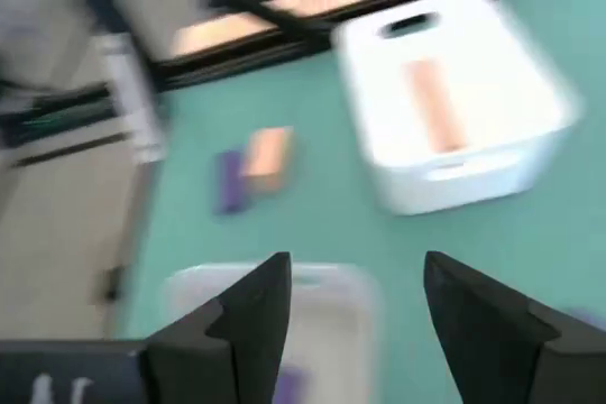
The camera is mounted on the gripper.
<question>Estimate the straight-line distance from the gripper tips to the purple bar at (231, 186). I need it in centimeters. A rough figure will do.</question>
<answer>27 cm</answer>
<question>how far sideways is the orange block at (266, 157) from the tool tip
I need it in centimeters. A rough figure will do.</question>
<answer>6 cm to the left</answer>
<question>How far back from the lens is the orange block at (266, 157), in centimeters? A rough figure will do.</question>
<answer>35 cm</answer>
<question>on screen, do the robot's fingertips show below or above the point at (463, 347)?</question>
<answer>above</answer>
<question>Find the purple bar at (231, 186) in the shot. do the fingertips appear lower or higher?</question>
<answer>lower</answer>
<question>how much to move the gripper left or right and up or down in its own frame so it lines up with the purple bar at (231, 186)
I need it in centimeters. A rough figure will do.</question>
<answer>10 cm to the left, then 6 cm down</answer>
